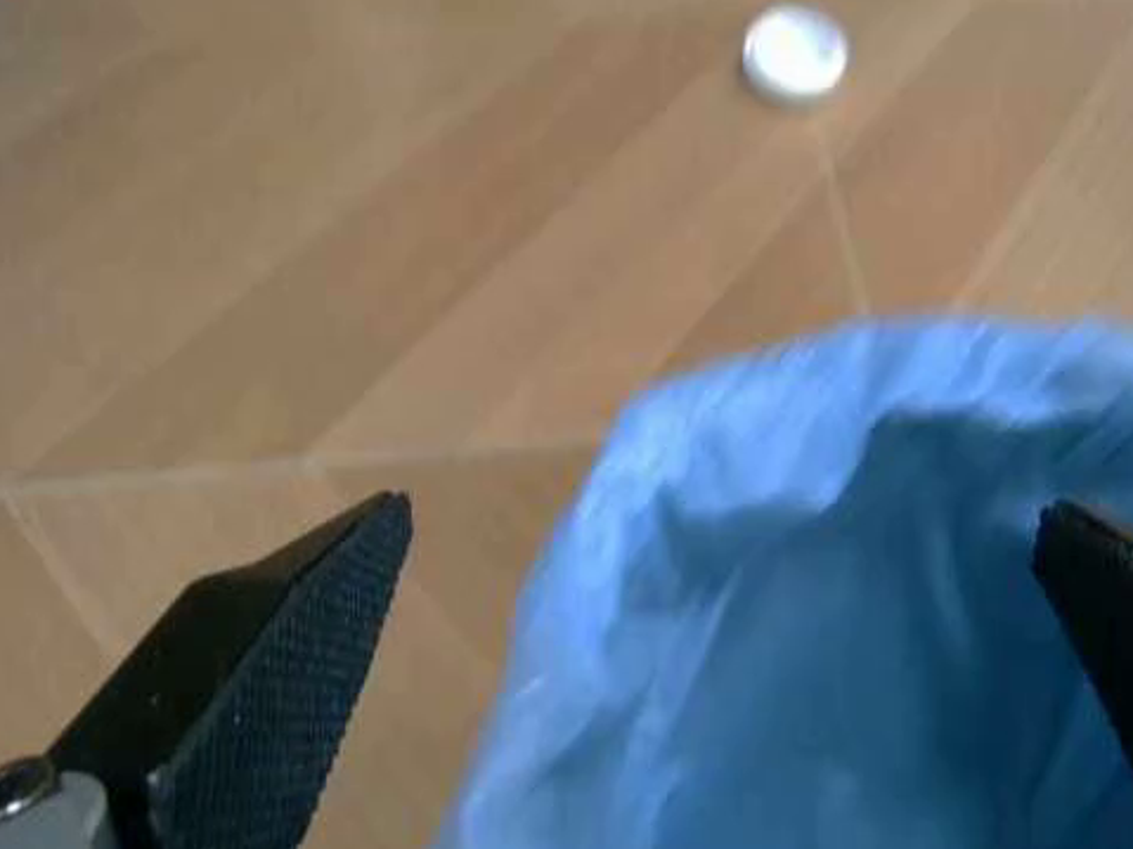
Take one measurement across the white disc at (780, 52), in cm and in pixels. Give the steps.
Physical size ≈ 10.1 cm
Edge pixels: (744, 48), (847, 60)
Apparent size = sqrt((847 - 744)^2 + (60 - 48)^2) = 104 px
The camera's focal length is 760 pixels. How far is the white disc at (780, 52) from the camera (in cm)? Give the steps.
Distance from the camera = focal length * physical size / apparent size = 760 * 10.1 / 104 = 73.8 cm
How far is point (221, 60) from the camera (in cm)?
72.9
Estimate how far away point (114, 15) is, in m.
0.758
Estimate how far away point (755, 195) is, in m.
0.656
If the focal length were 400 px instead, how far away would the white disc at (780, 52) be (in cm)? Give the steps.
Distance from the camera = focal length * physical size / apparent size = 400 * 10.1 / 104 = 38.8 cm
